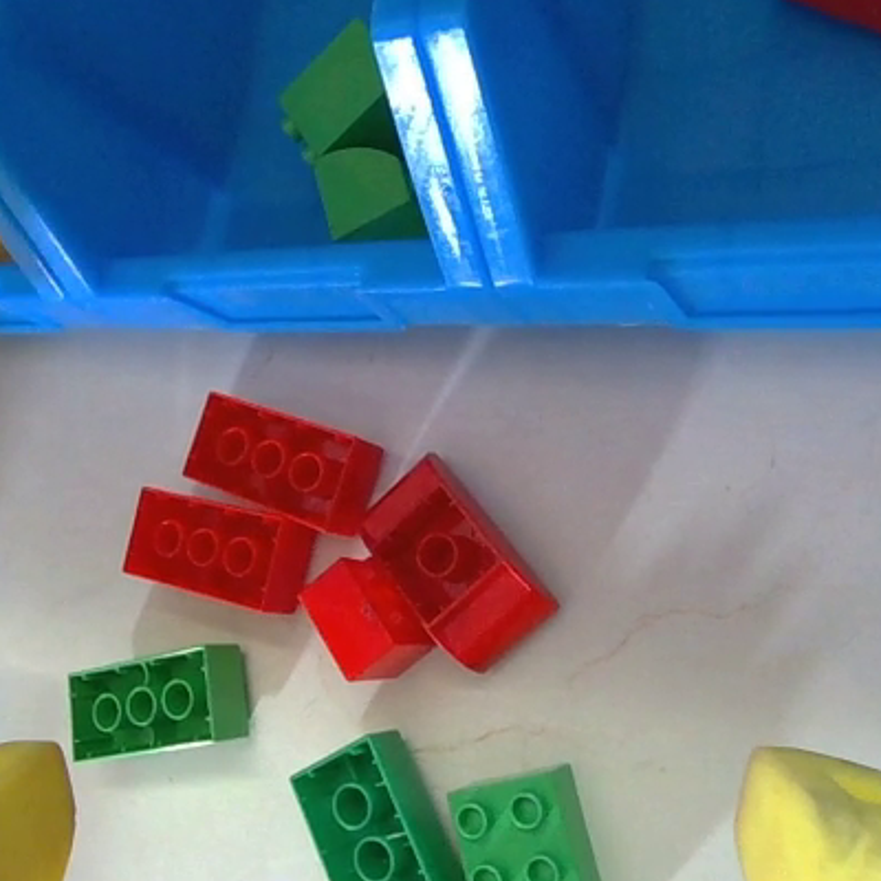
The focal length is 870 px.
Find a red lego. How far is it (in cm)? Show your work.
Position in the image: (269, 457)
Opposite edges: (268, 507), (298, 420)
Size in pixels = √((298 − 268)² + (507 − 420)²) = 92 px
Physical size ≈ 3.0 cm
Distance = focal length × physical size ÷ size in pixels = 870 × 3.0 ÷ 92 = 28.4 cm
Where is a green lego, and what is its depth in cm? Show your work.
Position in the image: (175, 699)
Opposite edges: (151, 660), (164, 747)
Size in pixels = √((164 − 151)² + (747 − 660)²) = 88 px
Physical size ≈ 3.0 cm
Distance = focal length × physical size ÷ size in pixels = 870 × 3.0 ÷ 88 = 29.7 cm
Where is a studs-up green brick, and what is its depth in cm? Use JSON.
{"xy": [523, 840], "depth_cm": 23.1}
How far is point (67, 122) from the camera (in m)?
0.271
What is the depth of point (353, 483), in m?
0.278
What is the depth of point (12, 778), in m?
0.082
